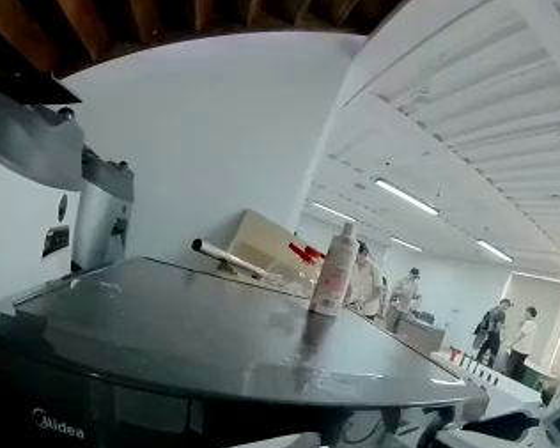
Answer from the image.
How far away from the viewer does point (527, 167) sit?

82.1 in

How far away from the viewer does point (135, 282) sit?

16.6 in

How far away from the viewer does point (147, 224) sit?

59.8 in

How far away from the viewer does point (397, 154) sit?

131.8 in

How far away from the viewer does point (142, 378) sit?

6.6 in

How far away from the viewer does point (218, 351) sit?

9.7 in

